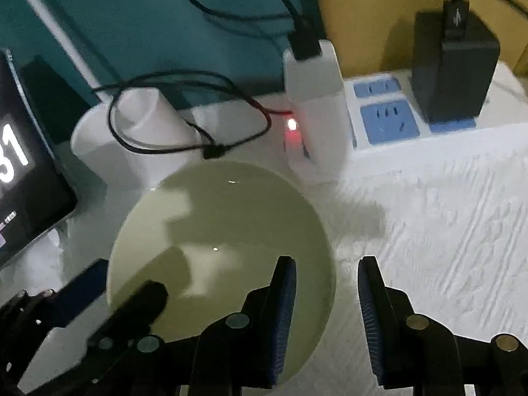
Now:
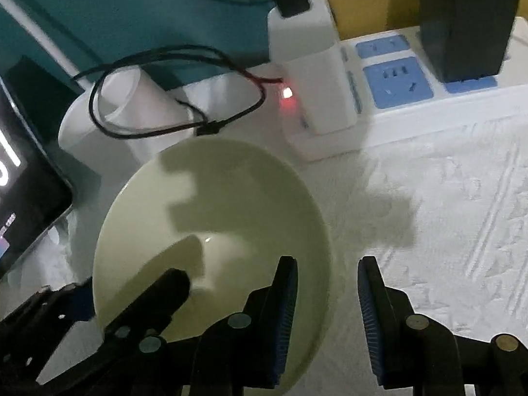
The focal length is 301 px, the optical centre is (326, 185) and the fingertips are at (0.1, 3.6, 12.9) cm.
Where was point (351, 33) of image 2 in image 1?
[350, 72]
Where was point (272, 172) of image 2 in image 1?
[282, 194]
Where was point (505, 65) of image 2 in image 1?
[484, 108]
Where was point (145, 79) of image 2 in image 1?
[161, 100]
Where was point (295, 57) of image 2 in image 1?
[307, 98]
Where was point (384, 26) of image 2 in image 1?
[379, 67]
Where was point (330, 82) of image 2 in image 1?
[334, 120]
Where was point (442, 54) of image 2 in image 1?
[429, 99]
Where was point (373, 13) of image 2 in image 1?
[370, 54]
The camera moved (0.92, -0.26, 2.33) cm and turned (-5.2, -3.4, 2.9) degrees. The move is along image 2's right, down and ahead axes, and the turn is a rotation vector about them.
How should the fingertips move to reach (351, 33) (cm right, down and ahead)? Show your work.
Same point in image 1: (350, 72)
Lens distortion: too large to triangulate
Estimated depth ≈ 18.3 cm
Right of the camera ≈ 1.7 cm
Down from the camera ≈ -10.2 cm
From the fingertips = (right, down, depth) - fingertips = (1.7, -10.2, 18.3) - (0.1, 3.6, 12.9) = (1.6, -13.8, 5.4) cm
Between the fingers? no
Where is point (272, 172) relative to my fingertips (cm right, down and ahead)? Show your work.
Same point in image 1: (282, 194)
Lens distortion: small
Corrected for the turn = (282, 194) rotated by (5.2, 3.4, -2.9) degrees = (300, 168)
Disparity in x = 300 - 272 = 28 px
Pixels from centre = 300 - 326 = -26 px
Depth = (focal length · move right - pixels from centre · move ahead) / disparity = (301 · 0.92 - (-26) · 2.33) / 28 = (276.92 - (-60.58)) / 28 = 337.5 / 28 = 12.1 cm
Right of the camera = (x - centre x) · depth / focal length = (272 - 326) · 12.1 / 301 = -2.2 cm
Down from the camera = (y - centre y) · depth / focal length = (172 - 185) · 12.1 / 301 = -0.5 cm
From the fingertips = (right, down, depth) - fingertips = (-2.2, -0.5, 12.1) - (0.1, 3.6, 12.9) = (-2.3, -4.1, -0.8) cm
Between the fingers? no
